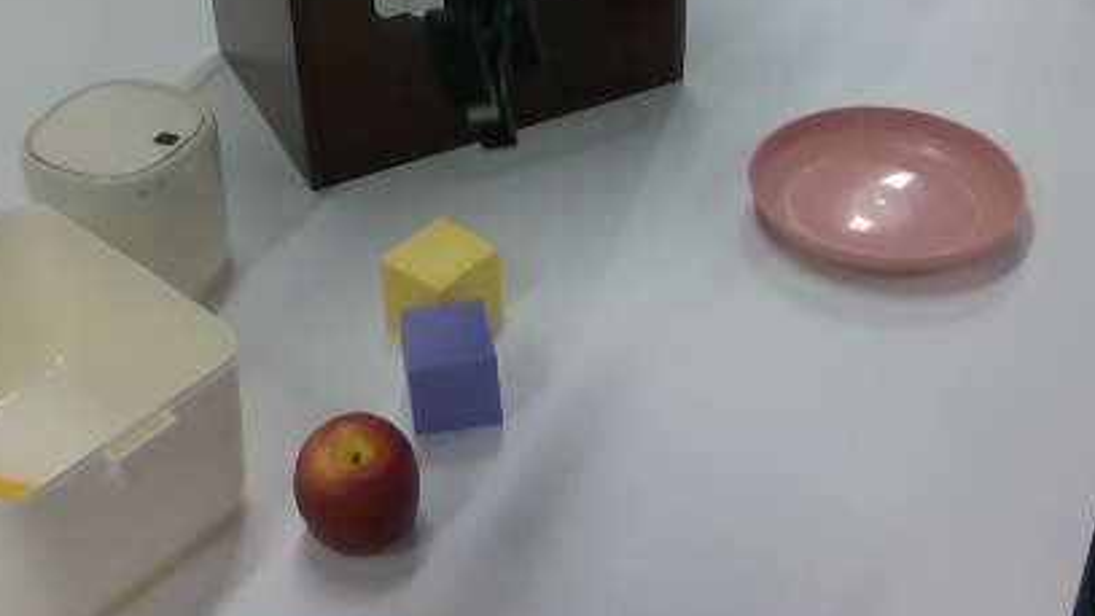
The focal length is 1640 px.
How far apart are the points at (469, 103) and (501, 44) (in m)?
0.041
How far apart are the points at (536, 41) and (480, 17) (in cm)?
10.5
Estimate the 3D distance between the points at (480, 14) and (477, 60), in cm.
3.4
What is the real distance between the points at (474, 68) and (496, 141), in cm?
6.2
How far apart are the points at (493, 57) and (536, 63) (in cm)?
10.5
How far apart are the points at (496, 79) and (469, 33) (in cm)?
4.4
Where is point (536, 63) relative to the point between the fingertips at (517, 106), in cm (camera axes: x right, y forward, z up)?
1.5, 3.2, 2.6
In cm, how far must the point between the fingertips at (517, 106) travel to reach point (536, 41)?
4.8
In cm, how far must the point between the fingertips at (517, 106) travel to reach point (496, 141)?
5.6
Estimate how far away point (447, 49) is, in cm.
90.0
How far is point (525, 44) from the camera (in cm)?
101.8
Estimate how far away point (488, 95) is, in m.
0.904
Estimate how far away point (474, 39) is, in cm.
89.3
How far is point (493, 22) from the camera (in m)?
0.927
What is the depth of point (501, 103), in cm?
93.3
